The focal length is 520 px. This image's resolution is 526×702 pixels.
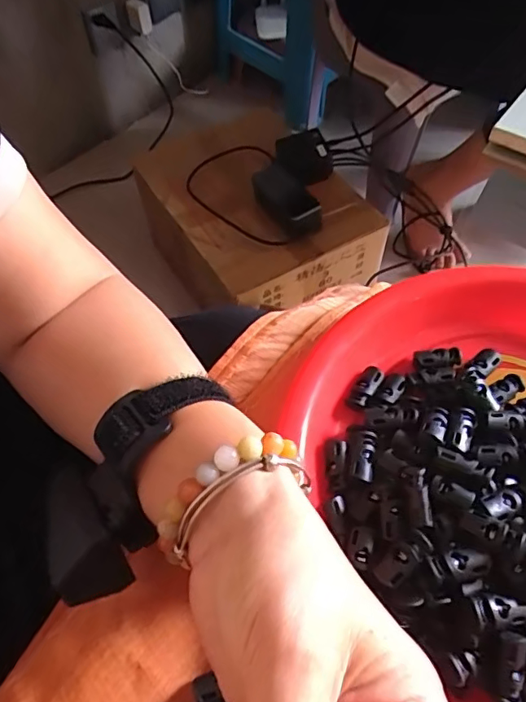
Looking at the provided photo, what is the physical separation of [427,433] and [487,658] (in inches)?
3.85

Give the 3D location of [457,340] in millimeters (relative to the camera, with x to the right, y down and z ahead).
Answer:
(121, -6, 324)

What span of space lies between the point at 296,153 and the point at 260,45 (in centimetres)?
47.9

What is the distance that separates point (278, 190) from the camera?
0.811 meters

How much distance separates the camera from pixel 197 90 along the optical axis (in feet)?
4.250

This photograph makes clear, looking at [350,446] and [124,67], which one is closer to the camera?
[350,446]

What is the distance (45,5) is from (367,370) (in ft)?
3.512

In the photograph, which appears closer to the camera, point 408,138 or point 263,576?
point 263,576

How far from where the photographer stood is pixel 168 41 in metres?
1.262

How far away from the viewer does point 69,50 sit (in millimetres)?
1069

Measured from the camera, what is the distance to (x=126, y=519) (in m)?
0.235

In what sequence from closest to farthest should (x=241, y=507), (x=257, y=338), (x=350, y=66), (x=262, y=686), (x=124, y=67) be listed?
(x=262, y=686)
(x=241, y=507)
(x=257, y=338)
(x=350, y=66)
(x=124, y=67)

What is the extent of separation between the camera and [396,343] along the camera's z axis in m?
0.313

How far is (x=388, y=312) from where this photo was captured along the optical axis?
12.24 inches

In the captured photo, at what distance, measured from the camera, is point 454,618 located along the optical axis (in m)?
0.218

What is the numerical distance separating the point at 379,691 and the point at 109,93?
1284mm

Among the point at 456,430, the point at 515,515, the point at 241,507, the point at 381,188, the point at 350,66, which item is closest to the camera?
the point at 241,507

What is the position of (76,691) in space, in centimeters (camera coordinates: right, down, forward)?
(-8.5, 15.4, 23.4)

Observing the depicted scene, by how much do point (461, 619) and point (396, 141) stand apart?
88.3cm

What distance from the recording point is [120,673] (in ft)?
0.770

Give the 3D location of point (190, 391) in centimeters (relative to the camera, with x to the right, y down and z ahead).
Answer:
(-3.4, 1.9, 24.3)

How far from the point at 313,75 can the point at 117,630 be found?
41.04 inches

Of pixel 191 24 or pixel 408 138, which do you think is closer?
pixel 408 138
